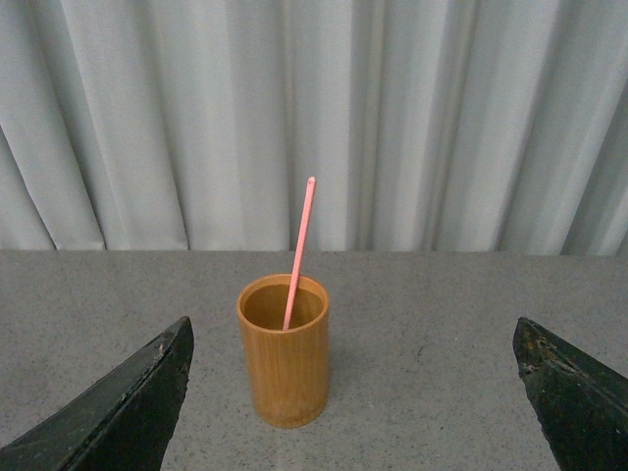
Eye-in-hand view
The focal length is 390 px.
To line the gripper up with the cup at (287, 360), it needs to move 3 cm to the left.
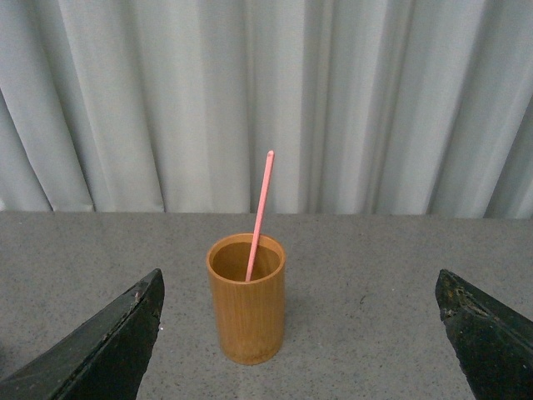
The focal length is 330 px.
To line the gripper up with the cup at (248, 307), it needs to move 3 cm to the left.
